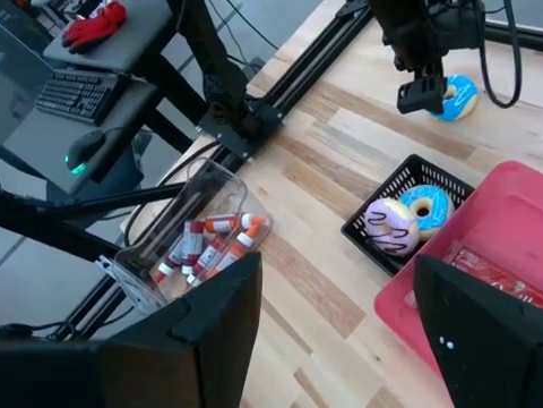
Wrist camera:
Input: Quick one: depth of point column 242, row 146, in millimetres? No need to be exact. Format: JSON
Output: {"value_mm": 763}
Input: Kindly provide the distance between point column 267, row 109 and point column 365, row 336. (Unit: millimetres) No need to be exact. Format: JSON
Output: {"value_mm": 482}
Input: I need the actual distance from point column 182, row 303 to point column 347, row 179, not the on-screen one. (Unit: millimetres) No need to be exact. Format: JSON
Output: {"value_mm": 572}
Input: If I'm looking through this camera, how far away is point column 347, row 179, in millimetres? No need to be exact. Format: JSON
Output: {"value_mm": 624}
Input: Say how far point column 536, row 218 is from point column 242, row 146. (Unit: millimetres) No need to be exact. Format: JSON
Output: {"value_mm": 530}
